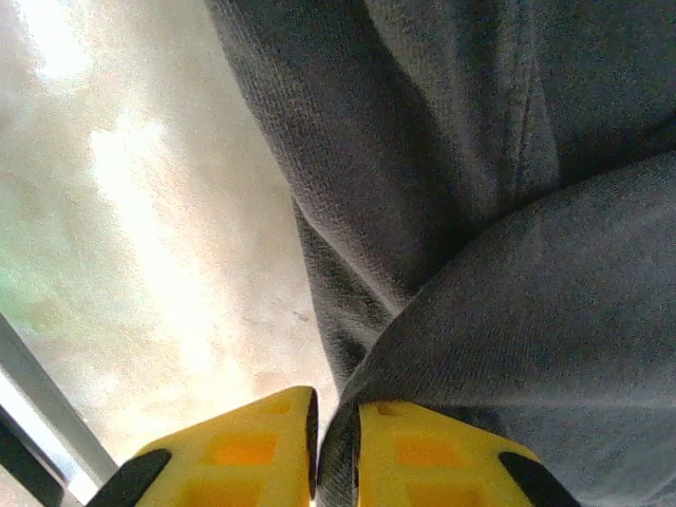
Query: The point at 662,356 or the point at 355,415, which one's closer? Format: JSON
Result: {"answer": "point at 355,415"}
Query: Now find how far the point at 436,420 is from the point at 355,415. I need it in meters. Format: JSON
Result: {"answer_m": 0.015}
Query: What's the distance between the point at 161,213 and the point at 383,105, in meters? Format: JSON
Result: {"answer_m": 0.061}
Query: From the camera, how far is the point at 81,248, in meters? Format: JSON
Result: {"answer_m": 0.105}
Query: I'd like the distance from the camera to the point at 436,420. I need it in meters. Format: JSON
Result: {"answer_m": 0.074}
